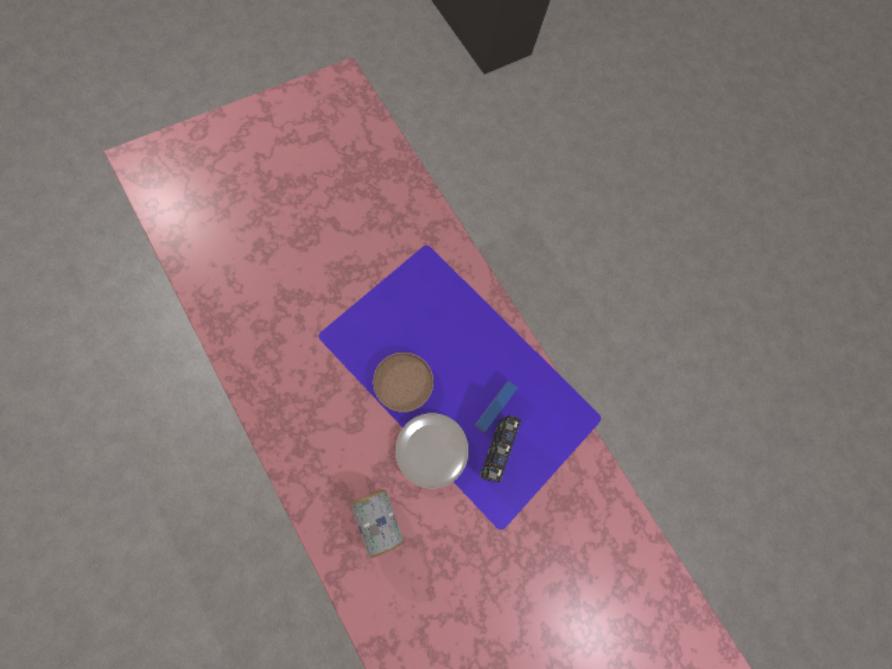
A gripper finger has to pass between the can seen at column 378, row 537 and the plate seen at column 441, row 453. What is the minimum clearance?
50 mm
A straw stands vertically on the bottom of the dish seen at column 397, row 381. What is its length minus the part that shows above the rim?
16 mm
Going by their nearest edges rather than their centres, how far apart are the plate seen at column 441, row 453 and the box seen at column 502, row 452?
38 mm
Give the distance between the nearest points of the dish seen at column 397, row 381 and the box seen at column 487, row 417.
118 mm
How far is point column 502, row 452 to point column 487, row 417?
102 mm
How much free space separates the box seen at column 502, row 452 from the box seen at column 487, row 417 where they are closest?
12 mm
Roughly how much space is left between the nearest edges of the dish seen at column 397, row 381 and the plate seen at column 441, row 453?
15 mm
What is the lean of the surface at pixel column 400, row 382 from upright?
90 degrees
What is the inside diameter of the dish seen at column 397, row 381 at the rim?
128 mm
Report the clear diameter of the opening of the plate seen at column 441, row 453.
153 mm
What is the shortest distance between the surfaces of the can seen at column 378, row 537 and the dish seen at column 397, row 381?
163 mm
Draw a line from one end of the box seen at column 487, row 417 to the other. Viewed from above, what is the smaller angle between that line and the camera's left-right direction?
52 degrees
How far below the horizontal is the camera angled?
73 degrees
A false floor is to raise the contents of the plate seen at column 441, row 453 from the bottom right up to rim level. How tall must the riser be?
15 mm
